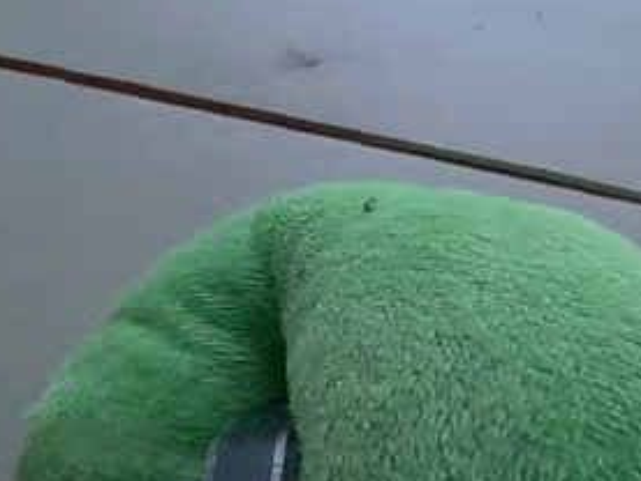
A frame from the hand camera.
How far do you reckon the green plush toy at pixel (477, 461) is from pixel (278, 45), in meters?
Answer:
Just about 0.116 meters.
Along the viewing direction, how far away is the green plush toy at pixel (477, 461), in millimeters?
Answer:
Close to 64 millimeters.
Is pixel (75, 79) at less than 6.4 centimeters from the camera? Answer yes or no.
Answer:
no
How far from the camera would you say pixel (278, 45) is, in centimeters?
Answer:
Looks like 16.7 centimeters.
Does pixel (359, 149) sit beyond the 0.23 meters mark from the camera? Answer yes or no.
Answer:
no
